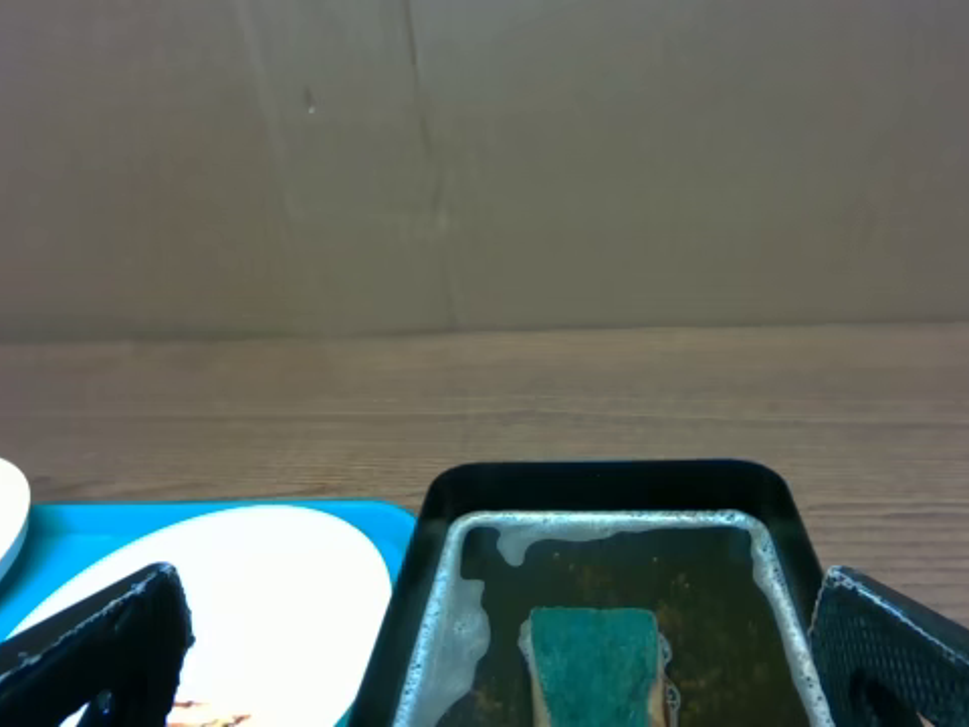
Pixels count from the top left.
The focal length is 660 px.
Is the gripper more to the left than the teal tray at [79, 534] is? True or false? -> false
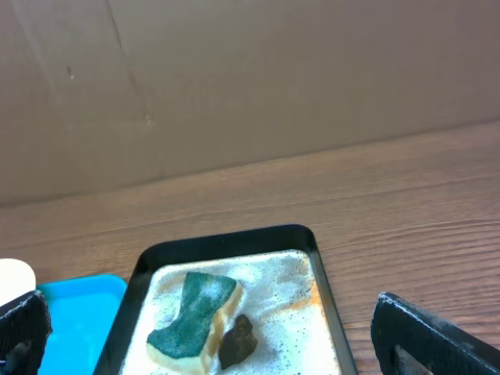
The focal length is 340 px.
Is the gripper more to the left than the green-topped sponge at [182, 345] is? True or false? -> false
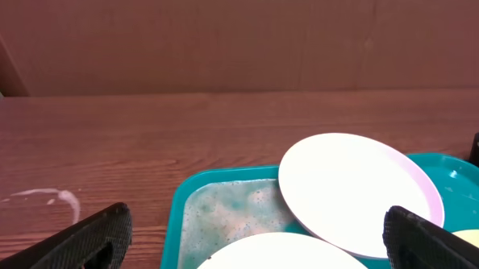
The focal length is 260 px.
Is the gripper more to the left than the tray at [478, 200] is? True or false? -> true
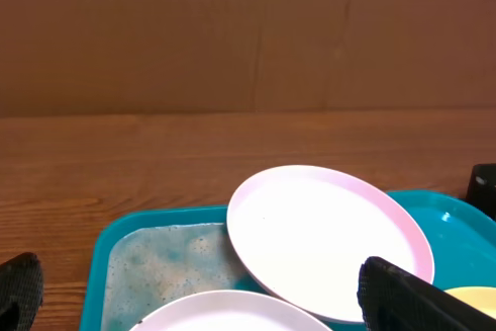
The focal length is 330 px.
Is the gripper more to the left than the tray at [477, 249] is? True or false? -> true
